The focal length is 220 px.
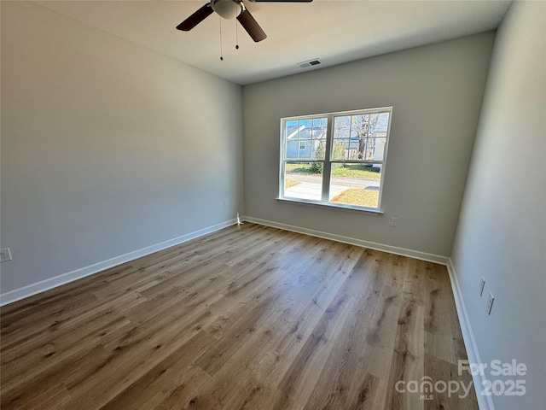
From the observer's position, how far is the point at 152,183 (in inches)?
116

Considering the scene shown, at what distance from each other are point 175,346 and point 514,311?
201 centimetres

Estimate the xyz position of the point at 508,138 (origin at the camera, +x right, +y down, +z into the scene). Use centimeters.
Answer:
(163, -46, 150)

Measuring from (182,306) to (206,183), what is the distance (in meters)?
2.17

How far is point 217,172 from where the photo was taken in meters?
3.86

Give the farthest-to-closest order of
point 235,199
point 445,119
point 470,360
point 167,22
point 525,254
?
1. point 235,199
2. point 445,119
3. point 167,22
4. point 470,360
5. point 525,254

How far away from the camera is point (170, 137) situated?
3051 mm

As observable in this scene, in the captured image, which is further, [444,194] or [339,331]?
[444,194]

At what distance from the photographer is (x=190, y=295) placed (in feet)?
6.97

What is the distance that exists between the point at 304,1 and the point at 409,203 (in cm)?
252

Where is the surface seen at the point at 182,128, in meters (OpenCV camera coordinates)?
(-1.33, -1.13, 3.19)

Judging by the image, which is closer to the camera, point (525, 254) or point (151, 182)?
point (525, 254)

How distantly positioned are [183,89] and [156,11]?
3.89 ft

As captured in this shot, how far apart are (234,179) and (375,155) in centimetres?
250

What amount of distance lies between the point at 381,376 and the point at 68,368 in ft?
6.52

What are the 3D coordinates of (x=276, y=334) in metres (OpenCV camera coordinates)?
(0.03, 1.00, 1.68)

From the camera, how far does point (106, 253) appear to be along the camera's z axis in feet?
8.46

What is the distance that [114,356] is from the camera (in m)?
1.47

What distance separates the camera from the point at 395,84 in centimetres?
275

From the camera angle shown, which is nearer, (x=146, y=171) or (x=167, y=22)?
(x=167, y=22)

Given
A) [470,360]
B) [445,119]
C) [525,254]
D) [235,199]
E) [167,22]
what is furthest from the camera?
[235,199]

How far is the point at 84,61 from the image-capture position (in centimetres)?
221

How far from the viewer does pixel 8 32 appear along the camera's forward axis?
1784 mm
